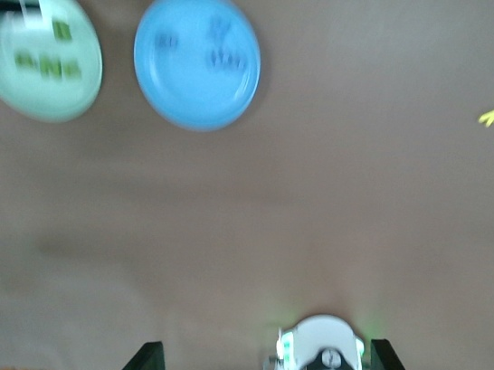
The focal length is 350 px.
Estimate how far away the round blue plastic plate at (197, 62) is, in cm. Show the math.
Actual size: about 19.9 cm
Edges: (135, 65), (260, 65)
Apparent size = 260 - 135 = 125 px
Depth = focal length * actual size / apparent size = 350 * 19.9 / 125 = 55.7 cm
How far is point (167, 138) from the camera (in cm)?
62.0
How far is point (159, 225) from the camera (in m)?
0.687
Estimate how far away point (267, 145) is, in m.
0.624
